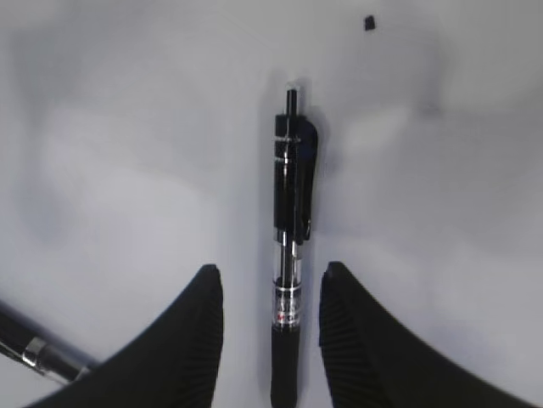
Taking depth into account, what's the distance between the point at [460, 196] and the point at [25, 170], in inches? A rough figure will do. 7 inches.
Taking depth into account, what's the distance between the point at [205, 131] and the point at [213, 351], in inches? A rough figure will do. 3 inches.
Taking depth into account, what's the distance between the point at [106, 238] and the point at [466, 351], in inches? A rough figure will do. 6 inches.
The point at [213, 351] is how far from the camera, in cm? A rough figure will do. 10 centimetres.
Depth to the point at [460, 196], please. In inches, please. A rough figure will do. 6 inches.
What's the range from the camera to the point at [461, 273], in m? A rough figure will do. 0.17 metres.
